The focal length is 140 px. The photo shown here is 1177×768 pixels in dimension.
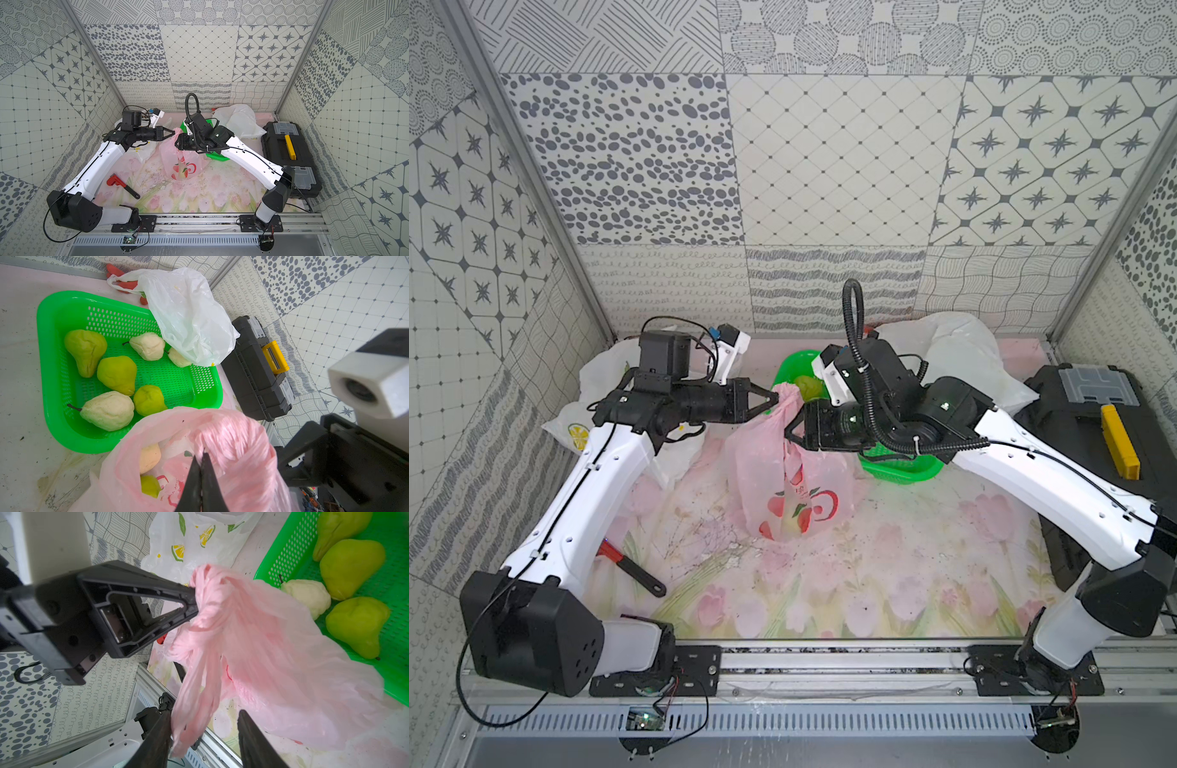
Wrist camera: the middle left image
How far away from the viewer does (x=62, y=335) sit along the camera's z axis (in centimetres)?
25.0

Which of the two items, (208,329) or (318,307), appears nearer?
(208,329)

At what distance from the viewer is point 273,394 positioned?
1.784 ft

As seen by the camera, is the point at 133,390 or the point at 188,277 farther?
the point at 188,277

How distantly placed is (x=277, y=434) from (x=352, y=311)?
60.8cm

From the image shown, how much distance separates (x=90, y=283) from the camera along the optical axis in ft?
1.244

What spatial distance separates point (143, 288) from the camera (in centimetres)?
36.0

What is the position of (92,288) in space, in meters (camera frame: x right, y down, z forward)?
(-0.287, -0.227, 0.379)

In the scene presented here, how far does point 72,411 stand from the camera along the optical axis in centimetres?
24.1

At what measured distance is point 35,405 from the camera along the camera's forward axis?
241 mm

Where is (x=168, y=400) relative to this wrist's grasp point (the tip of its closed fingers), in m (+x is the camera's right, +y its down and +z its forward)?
(-0.094, 0.003, 0.318)

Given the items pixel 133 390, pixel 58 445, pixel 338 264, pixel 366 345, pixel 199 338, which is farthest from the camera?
pixel 338 264

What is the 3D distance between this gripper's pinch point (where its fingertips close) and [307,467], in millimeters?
131

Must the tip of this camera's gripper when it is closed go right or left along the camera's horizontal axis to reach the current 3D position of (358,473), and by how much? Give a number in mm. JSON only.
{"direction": "right", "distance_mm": 130}

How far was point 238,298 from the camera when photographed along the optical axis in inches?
28.87

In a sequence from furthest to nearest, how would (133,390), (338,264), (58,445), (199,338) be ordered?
(338,264)
(199,338)
(133,390)
(58,445)

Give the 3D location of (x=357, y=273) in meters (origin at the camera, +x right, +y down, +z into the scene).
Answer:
(0.528, -0.336, 0.482)

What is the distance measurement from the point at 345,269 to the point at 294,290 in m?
0.150

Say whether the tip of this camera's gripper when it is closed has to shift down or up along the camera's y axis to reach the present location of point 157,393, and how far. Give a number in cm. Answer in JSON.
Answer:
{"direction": "up", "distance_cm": 2.4}

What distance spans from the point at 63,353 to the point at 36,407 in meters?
0.094

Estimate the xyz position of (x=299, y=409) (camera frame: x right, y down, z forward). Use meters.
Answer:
(0.494, 0.139, 0.725)

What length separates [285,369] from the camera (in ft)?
1.831

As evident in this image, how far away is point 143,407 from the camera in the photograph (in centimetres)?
30.8

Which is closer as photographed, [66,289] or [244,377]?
[66,289]

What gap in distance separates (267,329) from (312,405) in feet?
1.305

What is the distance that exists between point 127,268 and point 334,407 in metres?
0.958

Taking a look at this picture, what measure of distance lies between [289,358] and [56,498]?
835mm
